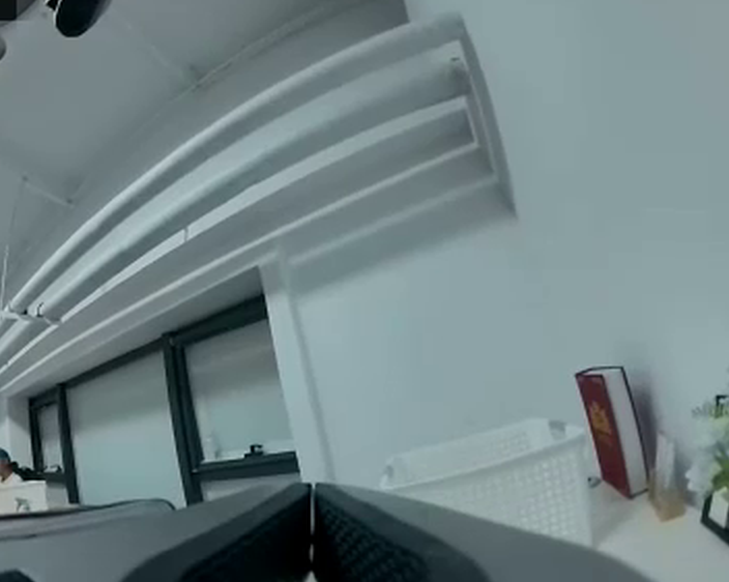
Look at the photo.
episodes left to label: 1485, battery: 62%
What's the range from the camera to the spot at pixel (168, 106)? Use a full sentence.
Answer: In camera coordinates, the spot at pixel (168, 106) has a depth of 5.7 ft.
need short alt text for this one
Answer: Gripper view of a white room corner
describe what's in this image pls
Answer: A tilted wide-angle view of a pale room with white pipes running along the upper wall, dark-framed windows, and a white basket, a red book and some flowers at the lower right, with gripper parts along the bottom edge.
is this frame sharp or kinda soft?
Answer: It's a bit soft, with fine detail smeared across the frame.
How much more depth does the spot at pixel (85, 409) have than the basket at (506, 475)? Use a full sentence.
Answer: The spot at pixel (85, 409) sits deeper in the scene than the basket at (506, 475), by 4.1 ft.
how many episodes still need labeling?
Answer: There are 1485 episodes left to label.
